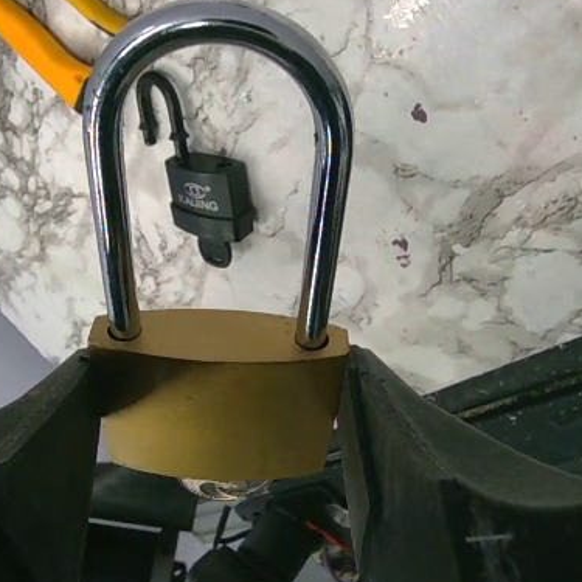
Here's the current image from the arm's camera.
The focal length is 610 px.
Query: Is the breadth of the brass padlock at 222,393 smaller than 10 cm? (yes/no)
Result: Yes.
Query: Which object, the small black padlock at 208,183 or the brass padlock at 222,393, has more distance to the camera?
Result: The small black padlock.
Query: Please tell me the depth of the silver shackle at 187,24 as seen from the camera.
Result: 8.9 cm.
